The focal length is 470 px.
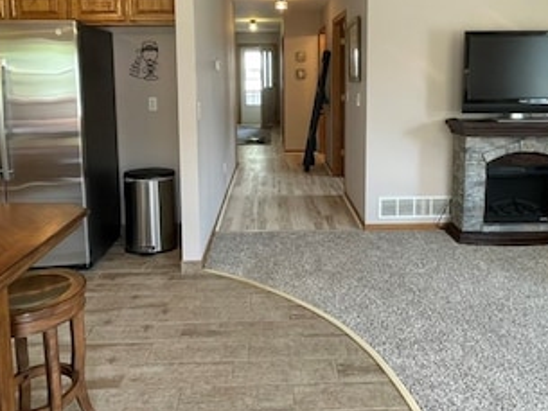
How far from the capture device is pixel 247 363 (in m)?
2.50

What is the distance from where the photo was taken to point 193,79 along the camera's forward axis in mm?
3190

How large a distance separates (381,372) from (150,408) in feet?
3.49

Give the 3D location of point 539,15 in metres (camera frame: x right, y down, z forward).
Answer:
(2.38, -1.71, 3.91)

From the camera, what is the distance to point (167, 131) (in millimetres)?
4249

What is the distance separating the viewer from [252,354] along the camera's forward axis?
2.57 m

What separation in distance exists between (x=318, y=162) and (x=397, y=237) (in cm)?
346

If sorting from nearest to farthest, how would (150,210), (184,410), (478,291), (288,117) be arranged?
(184,410)
(478,291)
(150,210)
(288,117)

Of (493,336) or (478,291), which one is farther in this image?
(478,291)

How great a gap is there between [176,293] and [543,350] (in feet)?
7.01

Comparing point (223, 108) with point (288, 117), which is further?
point (288, 117)

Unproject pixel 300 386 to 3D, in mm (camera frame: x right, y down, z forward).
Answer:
(127, 793, 2328)

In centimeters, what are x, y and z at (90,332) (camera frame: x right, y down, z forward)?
(-101, 67, 282)

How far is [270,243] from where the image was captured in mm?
4103

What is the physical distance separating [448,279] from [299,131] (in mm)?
5458

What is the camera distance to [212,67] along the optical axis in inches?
167

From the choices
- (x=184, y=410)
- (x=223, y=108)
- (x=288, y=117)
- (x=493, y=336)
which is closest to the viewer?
(x=184, y=410)

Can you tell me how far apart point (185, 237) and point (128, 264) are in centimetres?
55

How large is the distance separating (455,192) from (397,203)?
1.68 feet

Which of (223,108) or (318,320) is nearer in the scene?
(318,320)

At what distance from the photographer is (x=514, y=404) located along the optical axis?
2201mm

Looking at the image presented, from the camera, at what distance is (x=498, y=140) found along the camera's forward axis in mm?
3834

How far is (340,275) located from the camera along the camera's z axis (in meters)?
3.47
